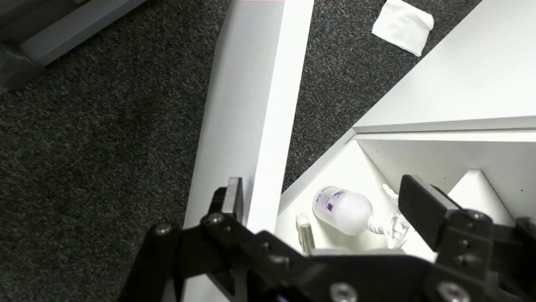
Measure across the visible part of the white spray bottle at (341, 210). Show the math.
Actual size ≈ 8.2 cm
Opposite edges: (335, 228), (348, 190)
Size in pixels = √((348 - 335)² + (228 - 190)²) = 40 px
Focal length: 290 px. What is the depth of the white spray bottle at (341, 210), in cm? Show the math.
Distance from the camera = focal length · actual size / size in pixels = 290 · 8.2 / 40 = 59.5 cm
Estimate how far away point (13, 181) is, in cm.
65.6
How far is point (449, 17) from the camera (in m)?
0.975
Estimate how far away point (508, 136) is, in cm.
38.3
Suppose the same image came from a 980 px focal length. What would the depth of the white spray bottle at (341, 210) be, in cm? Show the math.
Distance from the camera = focal length · actual size / size in pixels = 980 · 8.2 / 40 = 200.9 cm
